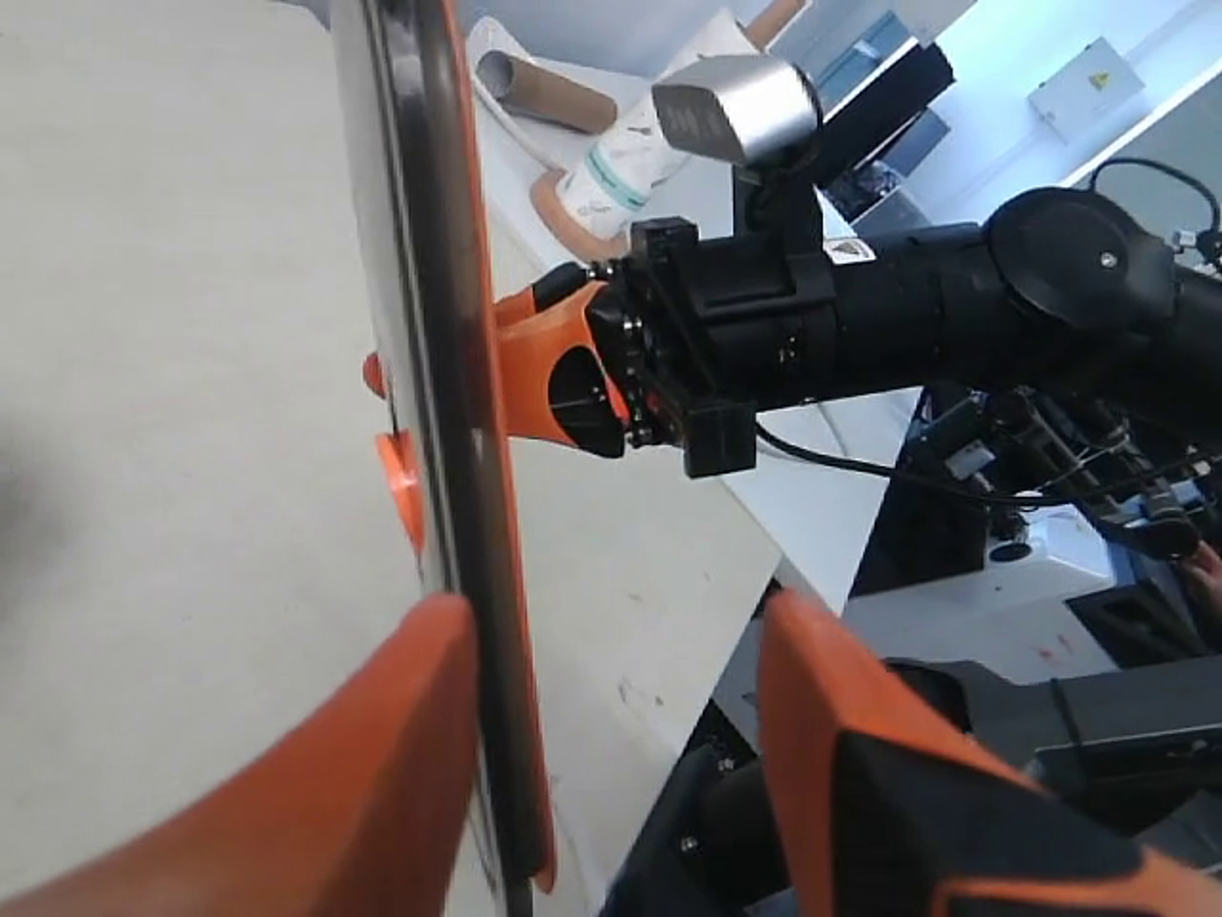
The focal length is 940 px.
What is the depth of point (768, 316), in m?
0.311
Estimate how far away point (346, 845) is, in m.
0.067
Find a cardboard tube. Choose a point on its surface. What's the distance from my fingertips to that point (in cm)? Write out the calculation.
Where the fingertips would meet: pixel (621, 666), depth ≈ 12.0 cm
Cardboard tube: pixel (524, 86), depth ≈ 112.2 cm
Ahead = object depth - fingertip depth = 112.2 - 12.0 = 100.2 cm
Right of the fingertips ≈ -10.2 cm
Down from the fingertips ≈ -42.3 cm
Straight-line distance = √(ahead² + right² + down²) = √(100.2² + (-10.2)² + (-42.3)²) = 109.2 cm
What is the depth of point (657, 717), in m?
0.623
